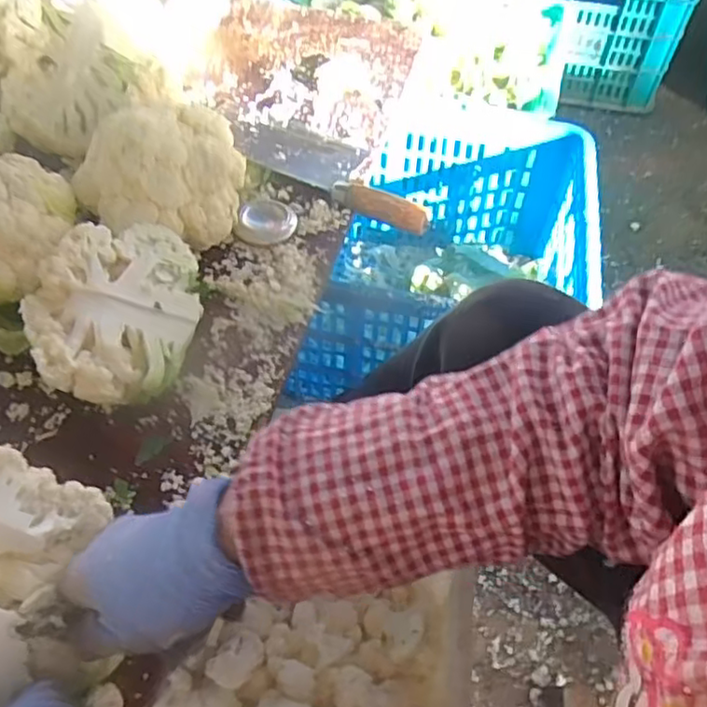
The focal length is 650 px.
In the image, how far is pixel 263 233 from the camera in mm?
602

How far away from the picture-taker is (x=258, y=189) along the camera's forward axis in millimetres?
651

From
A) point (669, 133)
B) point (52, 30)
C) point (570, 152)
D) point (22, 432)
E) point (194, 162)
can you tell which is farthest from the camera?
point (669, 133)

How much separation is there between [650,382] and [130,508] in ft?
1.144

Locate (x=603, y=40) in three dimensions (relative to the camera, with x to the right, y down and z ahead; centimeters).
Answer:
(46.0, -57.4, 119.0)

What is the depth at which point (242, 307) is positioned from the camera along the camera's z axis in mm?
566

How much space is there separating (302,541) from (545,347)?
0.487 feet

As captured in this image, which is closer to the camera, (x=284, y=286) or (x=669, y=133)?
(x=284, y=286)

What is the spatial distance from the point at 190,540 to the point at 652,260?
104.0cm

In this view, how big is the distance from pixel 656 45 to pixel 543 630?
1.039 metres

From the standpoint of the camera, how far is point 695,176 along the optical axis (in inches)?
48.49

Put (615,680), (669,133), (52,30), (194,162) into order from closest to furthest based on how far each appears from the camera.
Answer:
(194,162)
(52,30)
(615,680)
(669,133)

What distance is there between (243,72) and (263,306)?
0.360 meters

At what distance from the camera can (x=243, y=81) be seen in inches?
29.92

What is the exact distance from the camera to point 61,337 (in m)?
0.458

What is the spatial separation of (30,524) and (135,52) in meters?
0.461

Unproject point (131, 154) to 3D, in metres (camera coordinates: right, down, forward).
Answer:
(-0.182, -0.163, 0.530)

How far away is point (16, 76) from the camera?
2.087ft

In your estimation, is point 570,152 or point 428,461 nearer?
point 428,461

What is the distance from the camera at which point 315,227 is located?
2.071 ft

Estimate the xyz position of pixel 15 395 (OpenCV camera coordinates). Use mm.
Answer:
(-261, 32, 500)

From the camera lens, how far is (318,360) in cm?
83.9

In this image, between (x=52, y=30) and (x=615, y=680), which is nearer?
(x=52, y=30)
